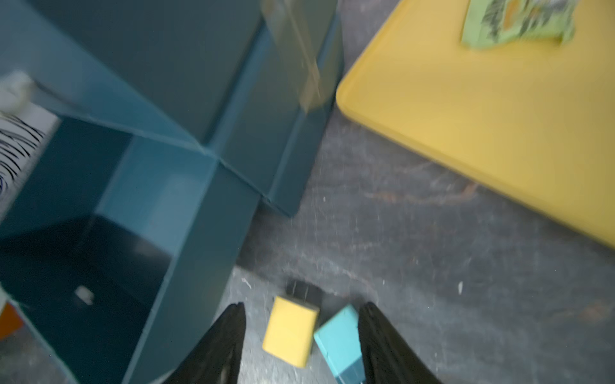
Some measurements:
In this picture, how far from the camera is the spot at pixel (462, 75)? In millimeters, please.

It's roughly 243 millimeters from the lens.

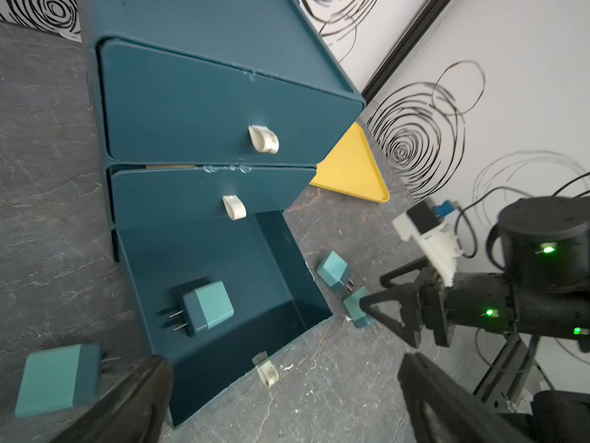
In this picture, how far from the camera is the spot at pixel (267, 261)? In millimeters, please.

It's roughly 349 millimeters from the lens.

